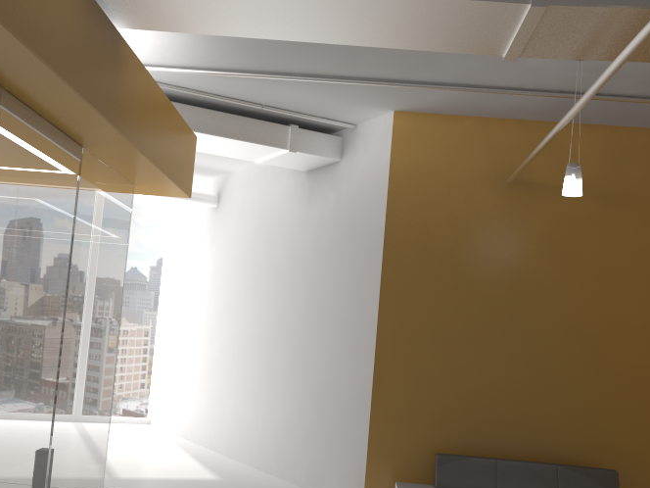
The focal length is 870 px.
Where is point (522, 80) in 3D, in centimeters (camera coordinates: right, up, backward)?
(191, 158, -854)

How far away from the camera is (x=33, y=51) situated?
4903mm

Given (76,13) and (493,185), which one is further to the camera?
(493,185)

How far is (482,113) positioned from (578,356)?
9.43 feet

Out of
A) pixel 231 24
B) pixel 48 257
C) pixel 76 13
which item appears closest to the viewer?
pixel 76 13

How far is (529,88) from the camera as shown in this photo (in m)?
8.76

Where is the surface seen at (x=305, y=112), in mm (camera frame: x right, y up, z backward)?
(-227, 1550, -10296)

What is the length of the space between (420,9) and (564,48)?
1.19 meters

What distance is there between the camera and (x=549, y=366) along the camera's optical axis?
9.53 m

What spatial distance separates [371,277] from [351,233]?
769 mm

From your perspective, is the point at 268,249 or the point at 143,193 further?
the point at 268,249

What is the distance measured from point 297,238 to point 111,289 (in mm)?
3730

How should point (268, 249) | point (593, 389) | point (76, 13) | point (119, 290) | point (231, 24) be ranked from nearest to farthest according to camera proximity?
point (76, 13) < point (231, 24) < point (119, 290) < point (593, 389) < point (268, 249)

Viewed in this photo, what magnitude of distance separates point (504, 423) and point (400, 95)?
3727mm

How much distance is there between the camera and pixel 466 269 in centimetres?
970

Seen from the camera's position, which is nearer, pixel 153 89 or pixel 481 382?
pixel 153 89

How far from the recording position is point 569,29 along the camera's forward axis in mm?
5900

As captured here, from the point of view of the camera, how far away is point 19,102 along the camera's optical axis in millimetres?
5966

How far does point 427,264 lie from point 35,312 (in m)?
4.62

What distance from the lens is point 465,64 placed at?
8.19 meters

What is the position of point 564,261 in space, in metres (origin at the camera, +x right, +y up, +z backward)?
(2.64, -0.19, -9.67)

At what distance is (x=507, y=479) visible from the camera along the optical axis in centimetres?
898

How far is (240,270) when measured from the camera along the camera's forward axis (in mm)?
13413
